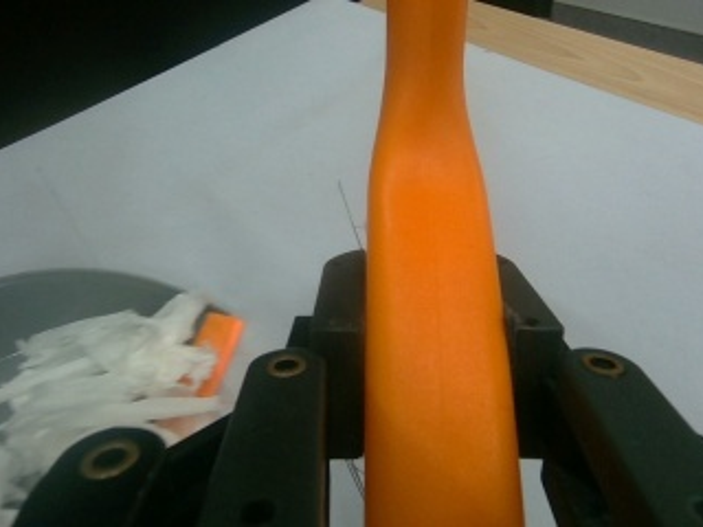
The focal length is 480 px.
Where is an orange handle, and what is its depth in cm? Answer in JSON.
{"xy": [440, 427], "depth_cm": 7.0}
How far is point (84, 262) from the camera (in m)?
0.26
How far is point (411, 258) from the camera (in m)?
0.08
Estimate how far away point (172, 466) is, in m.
0.06
